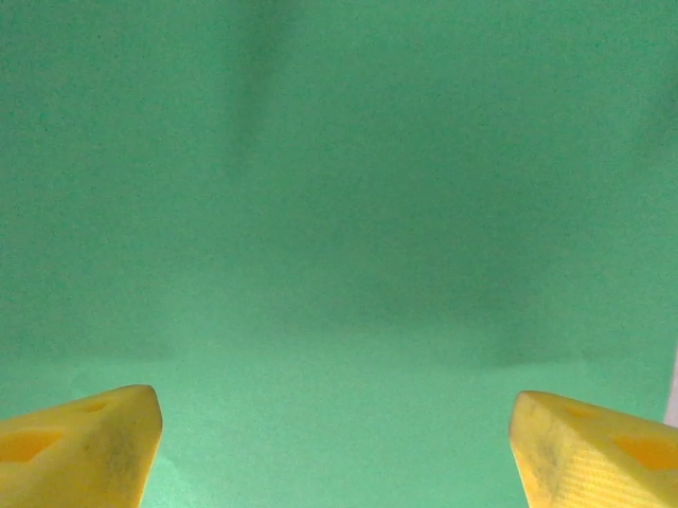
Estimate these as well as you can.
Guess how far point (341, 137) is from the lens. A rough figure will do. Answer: around 0.09 metres
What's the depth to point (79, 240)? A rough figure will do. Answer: around 0.10 metres
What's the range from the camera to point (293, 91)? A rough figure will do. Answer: around 0.09 metres
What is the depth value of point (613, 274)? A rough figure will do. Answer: around 0.10 metres
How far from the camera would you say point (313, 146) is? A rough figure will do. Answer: around 0.09 metres
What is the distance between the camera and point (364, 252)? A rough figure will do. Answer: around 0.10 metres
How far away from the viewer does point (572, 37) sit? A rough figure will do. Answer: around 0.08 metres
